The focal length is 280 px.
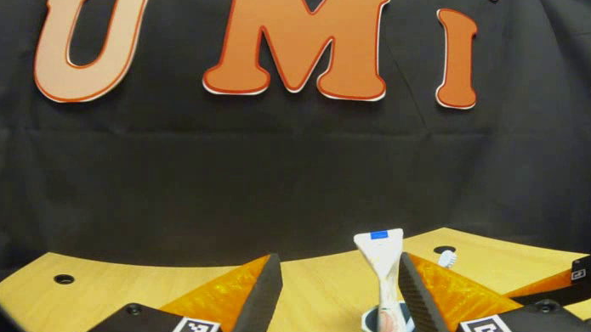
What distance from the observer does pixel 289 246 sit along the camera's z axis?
613 mm

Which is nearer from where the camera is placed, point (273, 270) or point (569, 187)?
point (273, 270)

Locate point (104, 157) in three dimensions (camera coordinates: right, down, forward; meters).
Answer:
(-0.399, -0.007, 0.462)

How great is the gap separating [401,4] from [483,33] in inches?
15.56

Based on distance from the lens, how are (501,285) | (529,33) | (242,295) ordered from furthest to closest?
1. (529,33)
2. (501,285)
3. (242,295)

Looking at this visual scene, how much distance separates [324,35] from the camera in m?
0.53

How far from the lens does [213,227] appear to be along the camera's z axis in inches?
22.13

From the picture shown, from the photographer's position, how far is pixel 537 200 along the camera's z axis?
0.80 meters

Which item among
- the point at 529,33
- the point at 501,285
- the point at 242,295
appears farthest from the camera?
the point at 529,33

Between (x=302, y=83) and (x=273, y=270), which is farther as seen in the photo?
(x=302, y=83)

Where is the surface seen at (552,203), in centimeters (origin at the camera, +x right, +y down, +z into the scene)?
(113.2, 24.0, 80.9)

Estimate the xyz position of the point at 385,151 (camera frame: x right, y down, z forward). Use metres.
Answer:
(0.220, -0.038, 0.639)

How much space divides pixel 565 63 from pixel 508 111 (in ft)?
2.18

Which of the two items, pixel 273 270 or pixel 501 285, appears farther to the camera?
pixel 501 285

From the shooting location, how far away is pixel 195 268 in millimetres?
580

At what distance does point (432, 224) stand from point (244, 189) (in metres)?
0.57

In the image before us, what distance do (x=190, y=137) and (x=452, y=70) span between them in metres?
0.73

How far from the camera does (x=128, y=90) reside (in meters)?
0.45

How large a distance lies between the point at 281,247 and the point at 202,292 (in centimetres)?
53.0

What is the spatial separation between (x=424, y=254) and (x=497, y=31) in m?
0.96

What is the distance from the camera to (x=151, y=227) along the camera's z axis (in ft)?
1.70

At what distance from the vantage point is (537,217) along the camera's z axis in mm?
814

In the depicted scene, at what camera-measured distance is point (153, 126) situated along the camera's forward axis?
1.577 feet
